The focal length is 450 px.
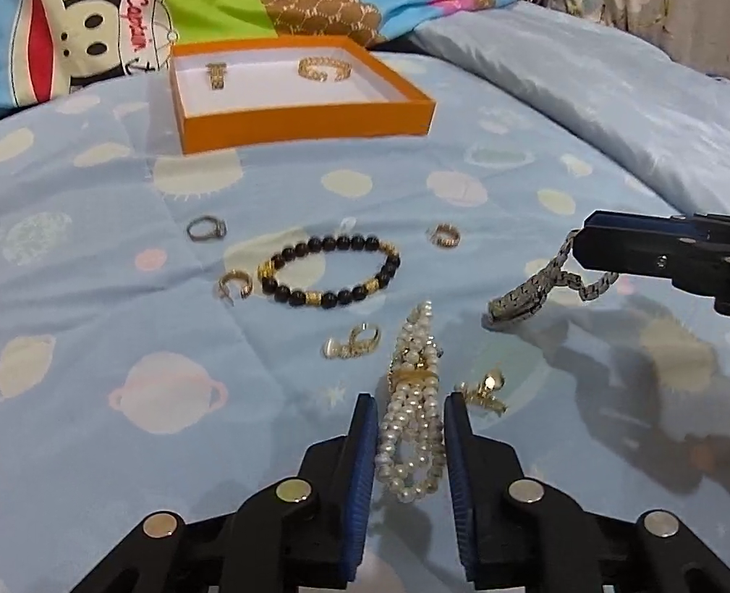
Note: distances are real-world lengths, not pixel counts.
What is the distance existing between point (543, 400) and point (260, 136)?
0.834ft

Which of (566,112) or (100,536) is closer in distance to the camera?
(100,536)

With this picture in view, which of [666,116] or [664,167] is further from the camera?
[666,116]

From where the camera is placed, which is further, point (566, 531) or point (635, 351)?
point (635, 351)

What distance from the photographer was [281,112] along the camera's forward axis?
297 mm

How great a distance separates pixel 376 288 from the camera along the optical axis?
0.233 m

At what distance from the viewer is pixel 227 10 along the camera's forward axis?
47.7 cm

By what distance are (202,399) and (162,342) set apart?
1.44 inches

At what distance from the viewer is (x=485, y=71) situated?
0.502 metres

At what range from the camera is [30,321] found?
18.3cm

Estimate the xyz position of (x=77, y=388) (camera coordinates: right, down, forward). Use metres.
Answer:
(-0.129, 0.041, 0.167)

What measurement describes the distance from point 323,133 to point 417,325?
0.223m

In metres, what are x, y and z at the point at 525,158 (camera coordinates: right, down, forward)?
(0.142, -0.123, 0.367)

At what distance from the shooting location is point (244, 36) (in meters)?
0.497

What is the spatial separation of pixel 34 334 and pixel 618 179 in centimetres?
48.8

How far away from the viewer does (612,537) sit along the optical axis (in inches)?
2.40

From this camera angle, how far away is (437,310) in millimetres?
230
